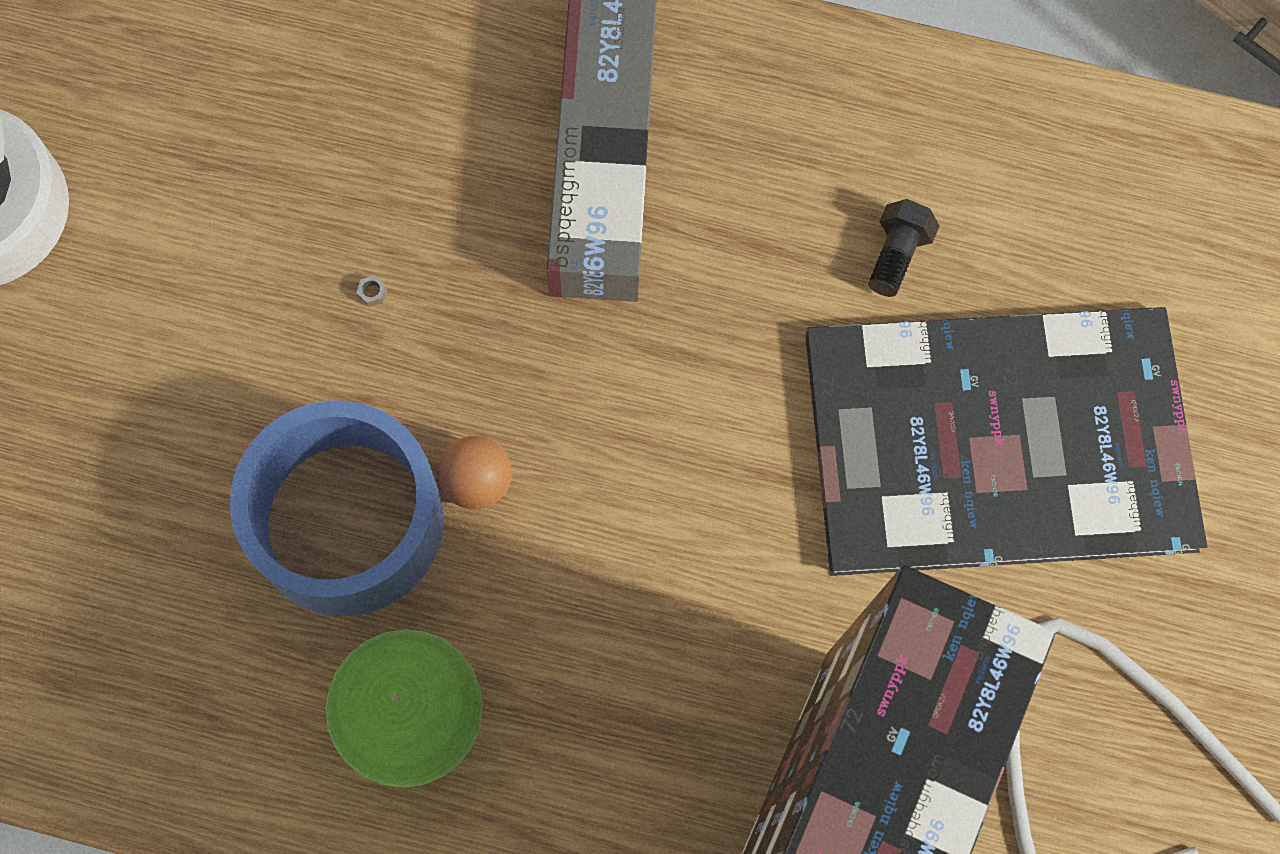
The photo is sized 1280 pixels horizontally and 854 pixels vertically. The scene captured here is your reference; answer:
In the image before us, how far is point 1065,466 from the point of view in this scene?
0.782 m

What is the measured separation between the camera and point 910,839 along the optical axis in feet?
1.775

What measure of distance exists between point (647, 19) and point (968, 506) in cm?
29.2

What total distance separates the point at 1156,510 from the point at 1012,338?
0.108 metres

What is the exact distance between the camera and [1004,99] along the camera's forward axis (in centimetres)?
85.1

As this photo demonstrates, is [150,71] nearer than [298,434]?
No

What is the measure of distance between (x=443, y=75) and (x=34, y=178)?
21.1cm

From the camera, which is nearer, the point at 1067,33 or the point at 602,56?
the point at 602,56

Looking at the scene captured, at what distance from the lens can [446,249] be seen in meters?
0.820

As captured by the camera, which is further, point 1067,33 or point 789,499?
point 1067,33

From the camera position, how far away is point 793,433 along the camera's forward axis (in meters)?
0.796

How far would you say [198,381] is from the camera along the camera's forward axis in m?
0.797

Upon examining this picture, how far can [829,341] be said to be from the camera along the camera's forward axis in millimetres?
797

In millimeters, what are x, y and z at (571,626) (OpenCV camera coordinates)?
(-32, 94, 766)

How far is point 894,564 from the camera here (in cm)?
76.6

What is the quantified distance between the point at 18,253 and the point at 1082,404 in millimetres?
524

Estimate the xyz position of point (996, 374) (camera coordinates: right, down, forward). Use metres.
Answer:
(0.175, -0.026, 0.794)
